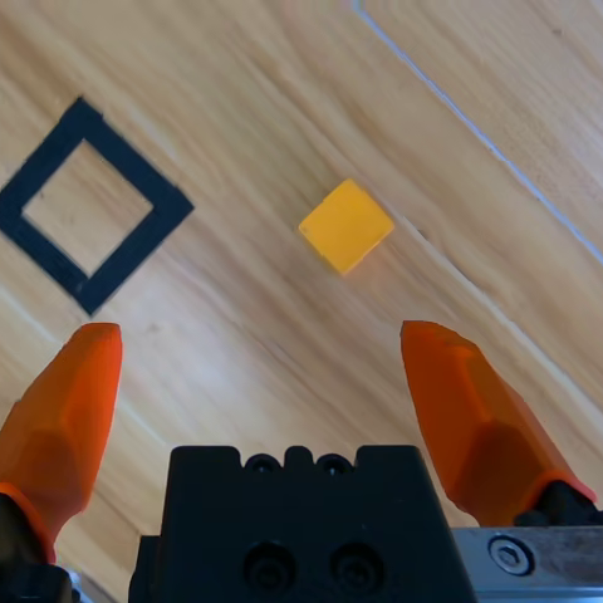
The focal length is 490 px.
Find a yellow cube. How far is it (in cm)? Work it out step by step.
Position in the image: (347, 225)
Edges: (319, 253), (373, 199)
Span in pixels = √((373 - 319)² + (253 - 199)²) = 76 px
Real span ≈ 4.1 cm
Distance from the camera = focal length · real span / span in pixels = 490 · 4.1 / 76 = 26.4 cm
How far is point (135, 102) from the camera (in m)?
0.311
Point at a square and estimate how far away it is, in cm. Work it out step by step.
Position in the image: (82, 124)
Edges: (32, 155), (143, 260)
Span in pixels = √((143 - 32)² + (260 - 155)²) = 153 px
Real span ≈ 10.0 cm
Distance from the camera = focal length · real span / span in pixels = 490 · 10.0 / 153 = 32.0 cm
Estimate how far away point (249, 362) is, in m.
0.327
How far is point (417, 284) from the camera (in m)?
0.314
